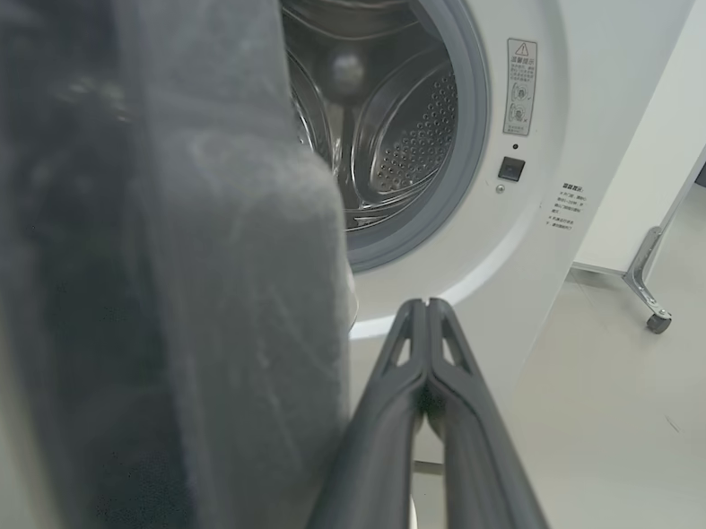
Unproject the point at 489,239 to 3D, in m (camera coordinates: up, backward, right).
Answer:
(0.024, -0.422, 0.133)

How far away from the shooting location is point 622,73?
316mm

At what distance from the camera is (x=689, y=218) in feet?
6.37

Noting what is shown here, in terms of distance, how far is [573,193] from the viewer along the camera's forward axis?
0.37 metres

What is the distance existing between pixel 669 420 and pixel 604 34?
0.78 metres

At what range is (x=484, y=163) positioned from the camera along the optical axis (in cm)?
38.5

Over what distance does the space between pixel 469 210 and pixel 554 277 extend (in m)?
0.11

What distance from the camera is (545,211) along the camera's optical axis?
1.259 feet

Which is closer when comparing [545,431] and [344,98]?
[344,98]

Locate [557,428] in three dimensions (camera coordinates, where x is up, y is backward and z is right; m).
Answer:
(-0.281, -0.722, 0.346)

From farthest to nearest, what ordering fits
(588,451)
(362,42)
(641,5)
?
(588,451) > (362,42) > (641,5)

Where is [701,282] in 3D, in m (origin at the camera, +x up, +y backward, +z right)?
(-0.067, -1.329, 1.168)

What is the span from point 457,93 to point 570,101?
0.09 metres

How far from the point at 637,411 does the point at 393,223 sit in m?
0.69

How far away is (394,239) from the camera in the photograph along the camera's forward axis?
435 mm

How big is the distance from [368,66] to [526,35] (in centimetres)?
13.4

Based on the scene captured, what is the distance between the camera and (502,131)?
1.206ft

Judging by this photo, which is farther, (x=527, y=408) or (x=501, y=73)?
(x=527, y=408)

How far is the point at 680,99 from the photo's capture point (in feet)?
2.90

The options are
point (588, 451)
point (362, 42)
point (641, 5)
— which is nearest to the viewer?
point (641, 5)

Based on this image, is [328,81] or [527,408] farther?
[527,408]

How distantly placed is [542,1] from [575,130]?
0.10 metres

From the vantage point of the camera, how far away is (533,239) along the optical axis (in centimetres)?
40.0
